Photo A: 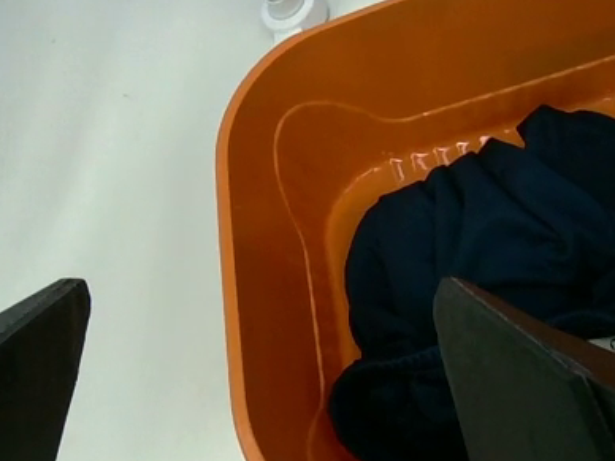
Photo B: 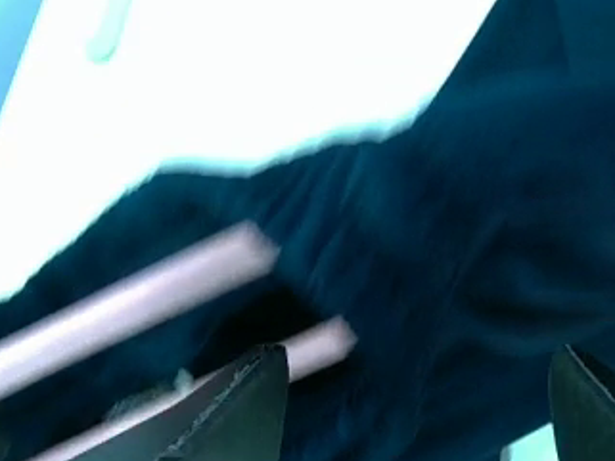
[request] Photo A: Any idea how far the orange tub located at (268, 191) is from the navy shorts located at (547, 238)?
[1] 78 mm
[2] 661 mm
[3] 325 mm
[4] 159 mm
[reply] [4]
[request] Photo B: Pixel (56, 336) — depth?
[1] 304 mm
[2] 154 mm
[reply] [2]
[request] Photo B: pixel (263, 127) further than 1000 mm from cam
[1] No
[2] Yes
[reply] [1]
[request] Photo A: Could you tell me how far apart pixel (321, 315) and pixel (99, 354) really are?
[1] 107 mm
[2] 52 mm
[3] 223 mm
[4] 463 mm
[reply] [3]
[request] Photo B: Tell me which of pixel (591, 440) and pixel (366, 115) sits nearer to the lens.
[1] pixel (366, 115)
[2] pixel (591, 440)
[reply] [2]
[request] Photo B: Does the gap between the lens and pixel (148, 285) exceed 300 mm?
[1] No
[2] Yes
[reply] [1]
